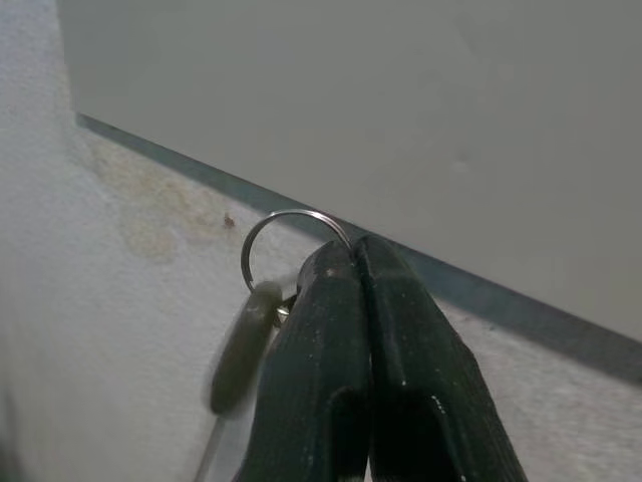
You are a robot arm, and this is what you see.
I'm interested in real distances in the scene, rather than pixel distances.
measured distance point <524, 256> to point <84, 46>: 179 mm
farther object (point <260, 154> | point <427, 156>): point <260, 154>
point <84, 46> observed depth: 164 mm
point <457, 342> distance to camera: 69 mm
